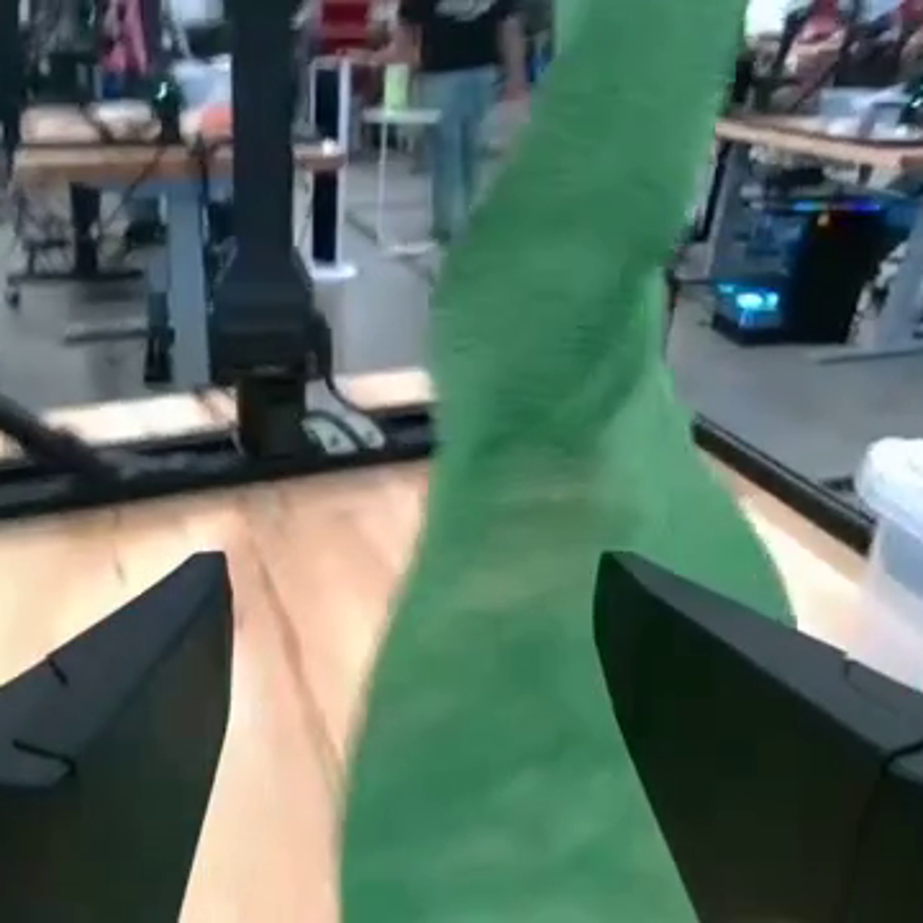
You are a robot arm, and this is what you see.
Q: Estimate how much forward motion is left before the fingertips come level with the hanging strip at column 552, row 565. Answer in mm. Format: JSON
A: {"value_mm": 24}
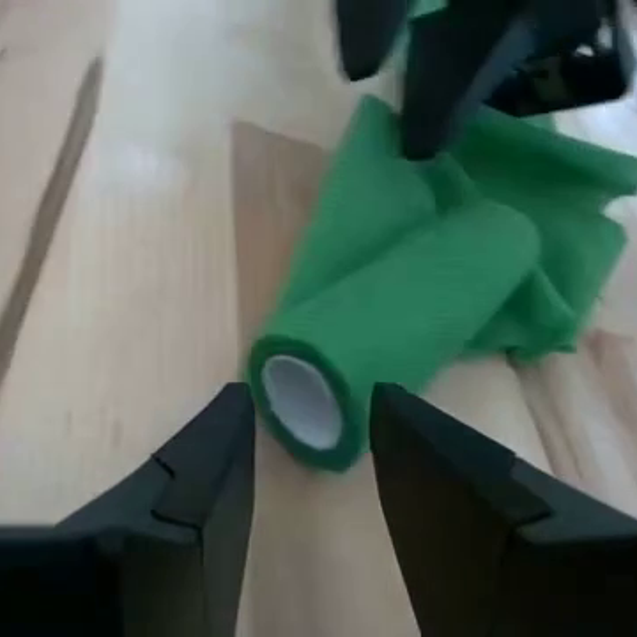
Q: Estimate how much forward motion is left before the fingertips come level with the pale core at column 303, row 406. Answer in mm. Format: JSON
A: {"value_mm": 15}
